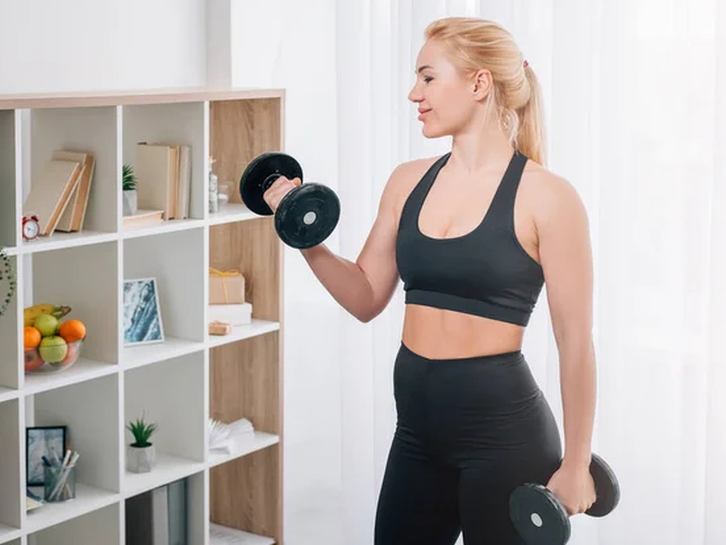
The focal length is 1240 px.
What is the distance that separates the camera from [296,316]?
4.25 m

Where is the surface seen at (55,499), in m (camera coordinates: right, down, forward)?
(-0.75, 0.56, 3.06)

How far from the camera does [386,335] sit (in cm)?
370

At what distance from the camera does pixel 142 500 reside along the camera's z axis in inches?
131

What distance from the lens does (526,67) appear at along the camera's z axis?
2327mm

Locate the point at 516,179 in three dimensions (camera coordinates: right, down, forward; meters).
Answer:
(0.28, -0.17, 2.25)

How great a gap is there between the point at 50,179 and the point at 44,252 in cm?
30

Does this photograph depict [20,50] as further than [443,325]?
Yes

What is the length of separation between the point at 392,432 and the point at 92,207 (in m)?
1.20

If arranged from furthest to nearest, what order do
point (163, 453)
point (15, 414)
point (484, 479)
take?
point (163, 453) > point (15, 414) > point (484, 479)

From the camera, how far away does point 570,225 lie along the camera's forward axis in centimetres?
221

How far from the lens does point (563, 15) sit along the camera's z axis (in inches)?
127

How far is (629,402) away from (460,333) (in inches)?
46.6

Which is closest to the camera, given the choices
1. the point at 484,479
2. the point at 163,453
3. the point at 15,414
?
the point at 484,479

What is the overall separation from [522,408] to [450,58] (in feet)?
2.14

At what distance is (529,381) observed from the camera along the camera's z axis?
2.29m

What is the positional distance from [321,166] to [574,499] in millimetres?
2101

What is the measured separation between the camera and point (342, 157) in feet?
12.1

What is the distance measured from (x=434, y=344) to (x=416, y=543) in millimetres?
371

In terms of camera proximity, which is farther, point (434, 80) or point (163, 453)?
point (163, 453)

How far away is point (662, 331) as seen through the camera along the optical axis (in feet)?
10.6

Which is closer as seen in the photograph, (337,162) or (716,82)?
(716,82)

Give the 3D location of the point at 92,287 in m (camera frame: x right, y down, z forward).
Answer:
(-0.67, 0.04, 3.11)
